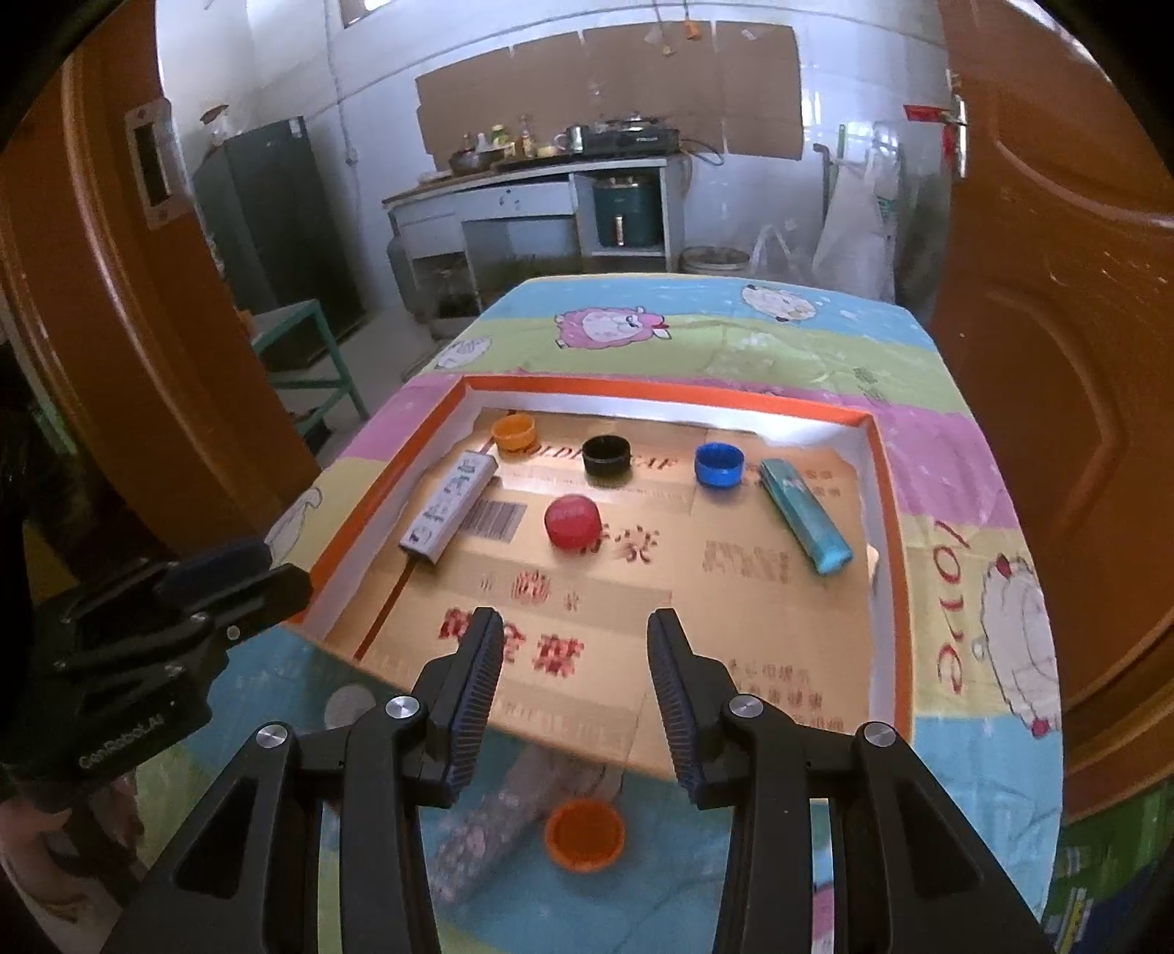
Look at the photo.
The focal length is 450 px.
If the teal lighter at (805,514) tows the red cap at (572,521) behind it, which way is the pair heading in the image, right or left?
right
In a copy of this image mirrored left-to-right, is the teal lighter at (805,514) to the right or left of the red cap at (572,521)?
left
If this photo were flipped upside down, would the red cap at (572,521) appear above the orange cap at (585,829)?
no
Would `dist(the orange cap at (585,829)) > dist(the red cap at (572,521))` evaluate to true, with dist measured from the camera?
no
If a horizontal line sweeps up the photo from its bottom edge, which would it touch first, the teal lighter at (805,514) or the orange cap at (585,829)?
the orange cap
